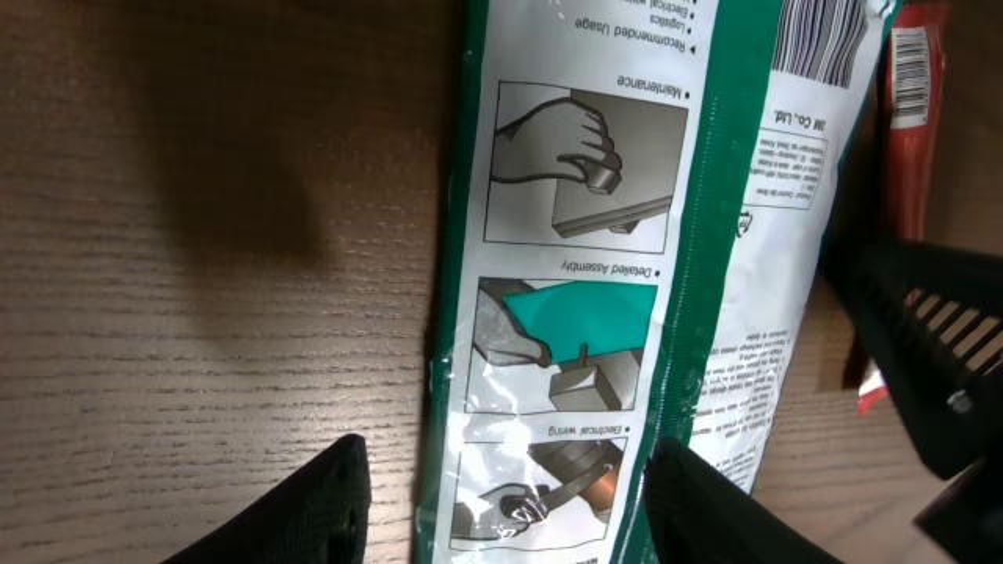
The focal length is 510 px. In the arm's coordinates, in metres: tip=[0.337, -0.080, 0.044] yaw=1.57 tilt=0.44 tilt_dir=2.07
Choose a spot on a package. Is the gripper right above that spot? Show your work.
Package: at (624, 115)
Going straight down, the gripper lands at: (437, 369)
Gap right in the picture ~ 0.046 m
Gap up in the picture ~ 0.065 m
Picture right, in the arm's axes = (cos(yaw), sin(yaw)) = (cos(1.57), sin(1.57)) = (0.001, 1.000)
Picture up, in the arm's axes = (-sin(yaw), cos(yaw)) = (-1.000, 0.001)
Move = gap right * picture right + gap up * picture up = 0.046 * (0.001, 1.000) + 0.065 * (-1.000, 0.001) = (-0.065, 0.046) m
Goal = tip + move = (0.337, -0.080) + (-0.065, 0.046) = (0.272, -0.034) m
Length of the move = sqrt((-0.065)**2 + 0.046**2) = 0.080 m
Lined up (within 0.02 m)? 0.080 >= 0.02, so no
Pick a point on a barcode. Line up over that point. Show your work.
Barcode: at (823, 24)
Going straight down, the gripper lands at: (437, 369)
Gap right in the picture ~ 0.110 m
Gap up in the picture ~ 0.092 m
Picture right, in the arm's axes = (cos(yaw), sin(yaw)) = (cos(1.57), sin(1.57)) = (0.001, 1.000)
Picture up, in the arm's axes = (-sin(yaw), cos(yaw)) = (-1.000, 0.001)
Move = gap right * picture right + gap up * picture up = 0.110 * (0.001, 1.000) + 0.092 * (-1.000, 0.001) = (-0.092, 0.110) m
Goal = tip + move = (0.337, -0.080) + (-0.092, 0.110) = (0.245, 0.030) m
Length of the move = sqrt((-0.092)**2 + 0.110**2) = 0.143 m
Already lined up (within 0.02 m)? 0.143 >= 0.02, so no
